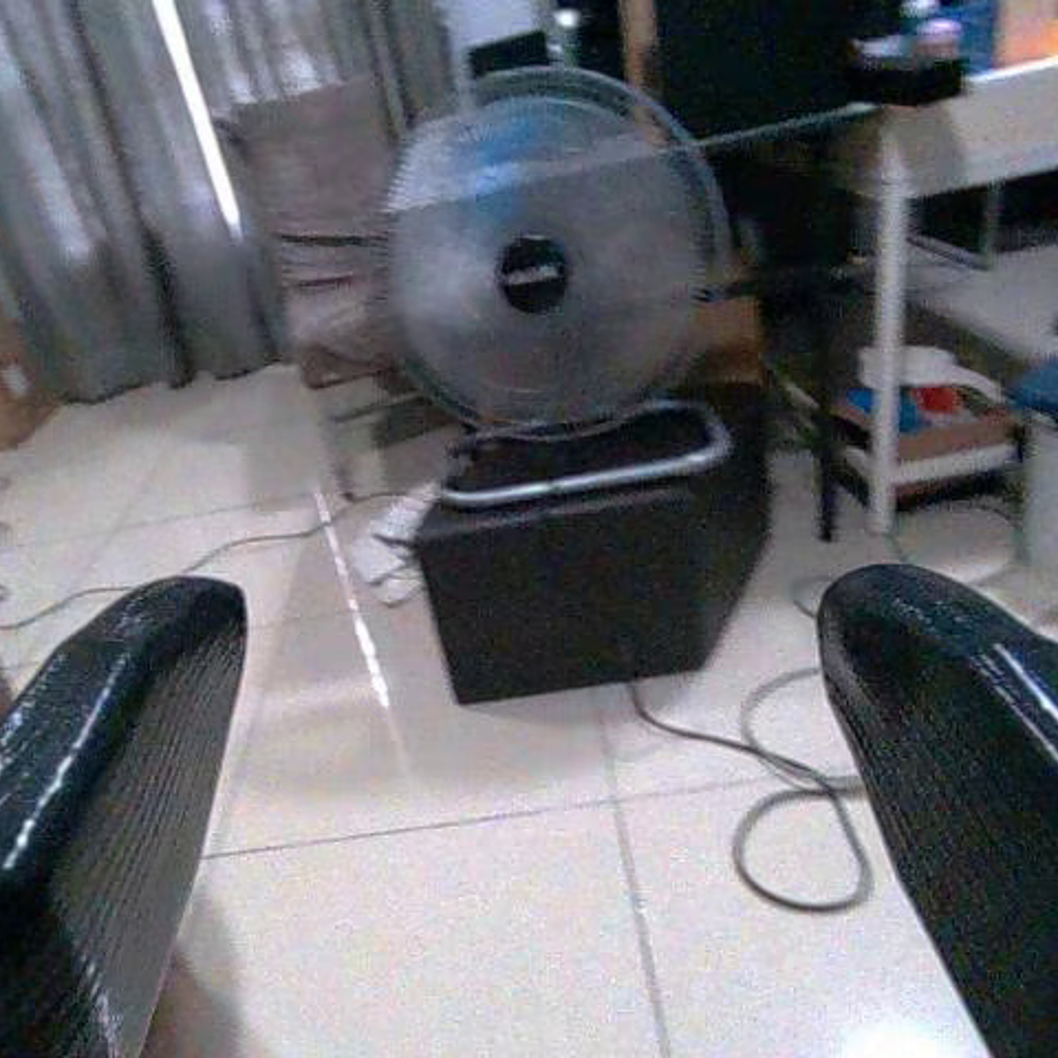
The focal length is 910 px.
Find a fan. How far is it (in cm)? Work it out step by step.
Position in the image: (558, 221)
Edge pixels: (389, 253), (726, 253)
Span in pixels = 726 - 389 = 337 px
True span ≈ 40.0 cm
Distance from the camera = focal length · true span / span in pixels = 910 · 40.0 / 337 = 108.0 cm
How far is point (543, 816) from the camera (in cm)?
111.9
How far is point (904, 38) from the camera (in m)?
1.187
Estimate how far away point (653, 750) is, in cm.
116.7
